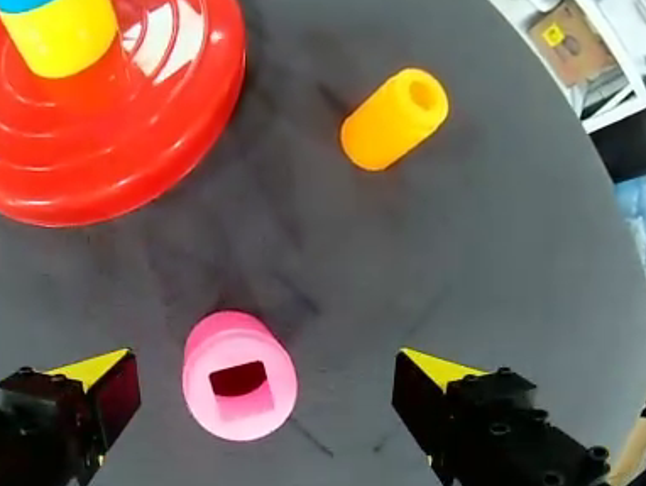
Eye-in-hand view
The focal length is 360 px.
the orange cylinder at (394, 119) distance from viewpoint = 133 mm
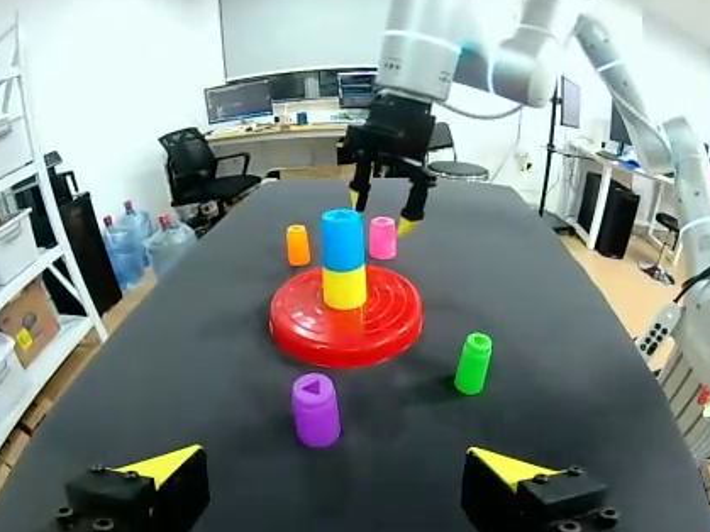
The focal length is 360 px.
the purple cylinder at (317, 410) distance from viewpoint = 239 mm
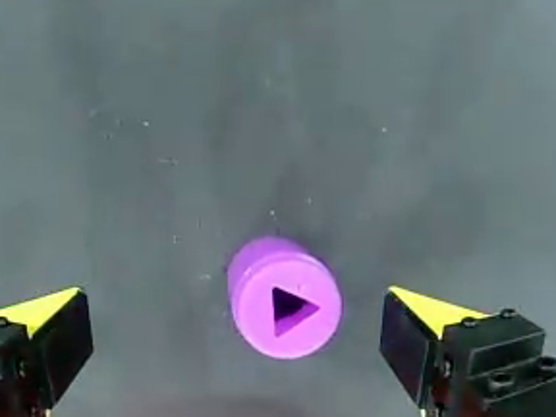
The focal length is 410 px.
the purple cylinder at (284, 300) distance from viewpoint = 116 mm
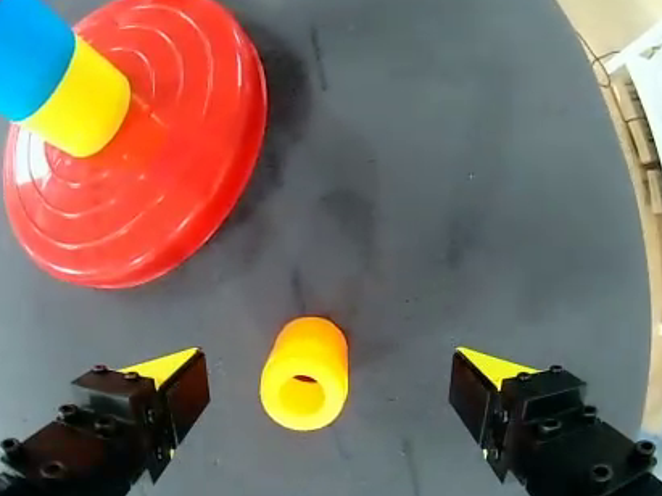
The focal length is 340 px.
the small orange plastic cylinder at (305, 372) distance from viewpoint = 96 mm
